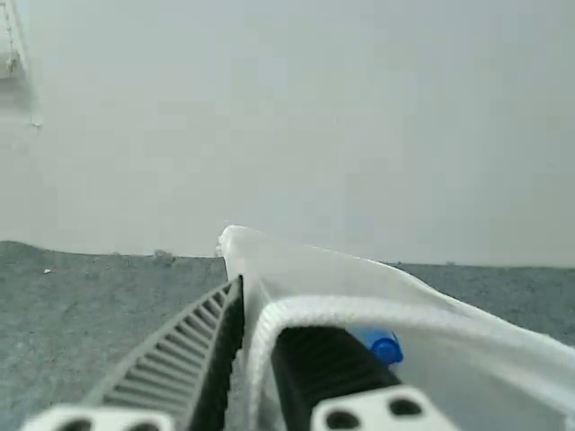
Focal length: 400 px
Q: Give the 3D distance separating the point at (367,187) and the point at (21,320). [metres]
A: About 0.492 metres
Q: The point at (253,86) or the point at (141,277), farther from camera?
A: The point at (141,277)
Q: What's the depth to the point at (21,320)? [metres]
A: About 0.520 metres
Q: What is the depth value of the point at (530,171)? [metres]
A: About 0.554 metres
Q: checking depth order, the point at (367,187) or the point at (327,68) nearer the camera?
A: The point at (327,68)
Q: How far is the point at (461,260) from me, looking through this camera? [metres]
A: About 0.627 metres
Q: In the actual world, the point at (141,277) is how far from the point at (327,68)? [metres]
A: About 0.398 metres
